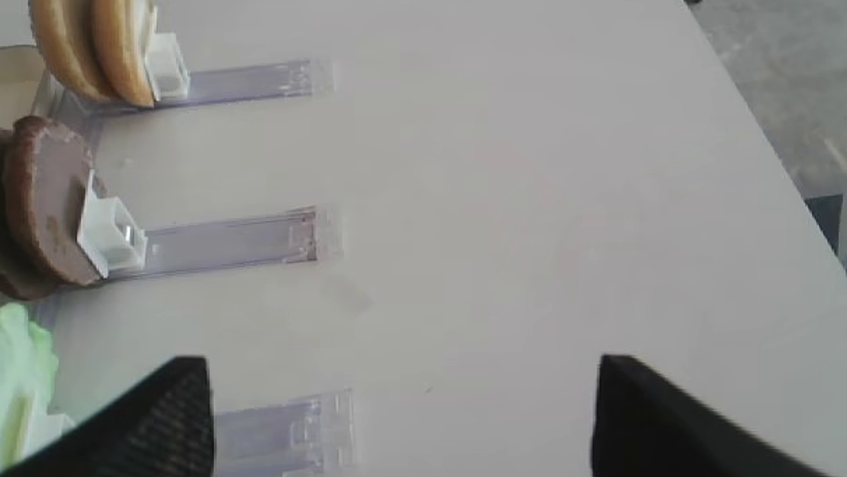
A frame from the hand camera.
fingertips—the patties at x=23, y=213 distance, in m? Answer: It measures 0.269 m.
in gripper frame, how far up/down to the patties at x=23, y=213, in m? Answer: You'd move 0.030 m down.
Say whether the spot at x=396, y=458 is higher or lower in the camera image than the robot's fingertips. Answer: The spot at x=396, y=458 is lower in the camera image.
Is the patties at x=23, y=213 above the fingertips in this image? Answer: Yes.
